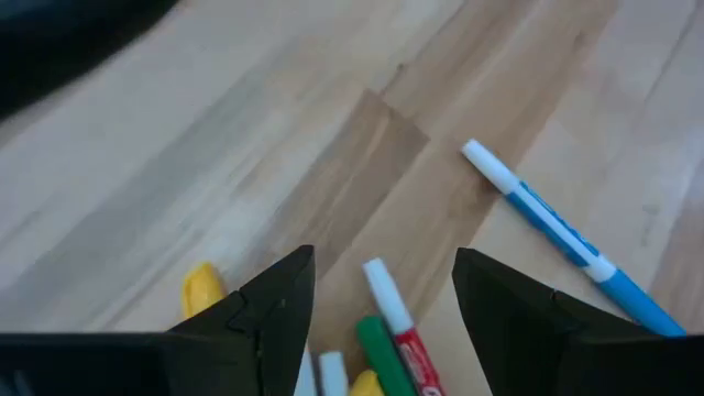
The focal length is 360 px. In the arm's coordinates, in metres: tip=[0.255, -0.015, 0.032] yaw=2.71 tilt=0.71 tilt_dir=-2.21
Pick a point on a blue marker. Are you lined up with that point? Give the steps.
Blue marker: pixel (619, 287)
Going straight down, the gripper lands at: (360, 281)
Error right in the picture ≈ 0.121 m
Error up in the picture ≈ -0.002 m
Picture right, in the arm's axes = (cos(yaw), sin(yaw)) = (cos(2.71), sin(2.71)) = (-0.908, 0.418)
Picture up, in the arm's axes = (-sin(yaw), cos(yaw)) = (-0.418, -0.908)
Move = error right * picture right + error up * picture up = 0.121 * (-0.908, 0.418) + (-0.002) * (-0.418, -0.908) = (-0.109, 0.052) m
Target = tip + move = (0.255, -0.015) + (-0.109, 0.052) = (0.146, 0.037) m
Length of the move = sqrt((-0.109)^2 + 0.052^2) = 0.121 m
Lined up (within 0.02 m)? 0.121 >= 0.02, so no
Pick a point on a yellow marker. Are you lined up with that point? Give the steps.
Yellow marker: pixel (204, 290)
Going straight down, the gripper lands at: (360, 281)
Error right in the picture ≈ -0.060 m
Error up in the picture ≈ -0.006 m
Picture right, in the arm's axes = (cos(yaw), sin(yaw)) = (cos(2.71), sin(2.71)) = (-0.908, 0.418)
Picture up, in the arm's axes = (-sin(yaw), cos(yaw)) = (-0.418, -0.908)
Move = error right * picture right + error up * picture up = -0.060 * (-0.908, 0.418) + (-0.006) * (-0.418, -0.908) = (0.057, -0.020) m
Target = tip + move = (0.255, -0.015) + (0.057, -0.020) = (0.312, -0.035) m
Length of the move = sqrt(0.057^2 + (-0.020)^2) = 0.060 m
Lined up (within 0.02 m)? 0.060 >= 0.02, so no
